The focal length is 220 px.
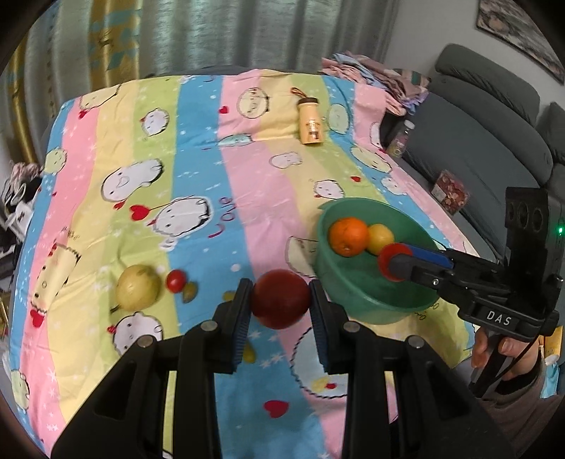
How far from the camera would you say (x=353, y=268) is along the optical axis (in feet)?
1.071

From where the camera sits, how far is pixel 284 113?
0.570 metres

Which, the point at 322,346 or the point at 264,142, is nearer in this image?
the point at 322,346

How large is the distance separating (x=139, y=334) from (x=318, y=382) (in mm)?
228

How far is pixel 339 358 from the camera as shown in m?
0.066

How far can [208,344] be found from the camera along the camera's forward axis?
0.229 ft

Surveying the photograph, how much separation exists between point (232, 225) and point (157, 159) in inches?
12.50

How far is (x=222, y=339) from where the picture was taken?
0.073 m

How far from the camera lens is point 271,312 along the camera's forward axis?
0.101m

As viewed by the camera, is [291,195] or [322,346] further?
[291,195]

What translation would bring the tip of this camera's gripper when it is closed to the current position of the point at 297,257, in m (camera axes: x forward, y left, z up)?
(0.167, -0.020, -0.002)

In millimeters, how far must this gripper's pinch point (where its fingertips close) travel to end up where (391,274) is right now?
84

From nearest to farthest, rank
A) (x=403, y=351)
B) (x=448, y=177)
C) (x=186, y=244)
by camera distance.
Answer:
(x=403, y=351) < (x=186, y=244) < (x=448, y=177)

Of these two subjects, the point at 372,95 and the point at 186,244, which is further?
the point at 372,95

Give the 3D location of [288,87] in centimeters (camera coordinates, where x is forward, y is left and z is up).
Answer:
(54.9, -1.6, 43.2)

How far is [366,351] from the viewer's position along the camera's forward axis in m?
0.063

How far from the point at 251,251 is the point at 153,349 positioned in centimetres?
25.8

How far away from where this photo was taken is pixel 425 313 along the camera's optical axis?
0.282 metres

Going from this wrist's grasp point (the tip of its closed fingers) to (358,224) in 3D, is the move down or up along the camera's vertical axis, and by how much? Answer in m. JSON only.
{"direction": "up", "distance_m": 0.044}

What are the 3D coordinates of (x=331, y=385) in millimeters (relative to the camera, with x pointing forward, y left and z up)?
(192, -53, -172)

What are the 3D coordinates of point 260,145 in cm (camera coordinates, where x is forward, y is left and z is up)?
(54.8, 6.3, 22.8)

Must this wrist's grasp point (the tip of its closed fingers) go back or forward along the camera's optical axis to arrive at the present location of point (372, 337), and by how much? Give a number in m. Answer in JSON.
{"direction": "back", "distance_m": 0.061}

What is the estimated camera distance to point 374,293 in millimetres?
301

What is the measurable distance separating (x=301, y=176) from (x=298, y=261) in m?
0.242

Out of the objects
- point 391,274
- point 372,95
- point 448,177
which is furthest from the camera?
point 372,95

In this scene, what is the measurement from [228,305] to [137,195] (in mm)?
384

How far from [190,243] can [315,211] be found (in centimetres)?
23.1
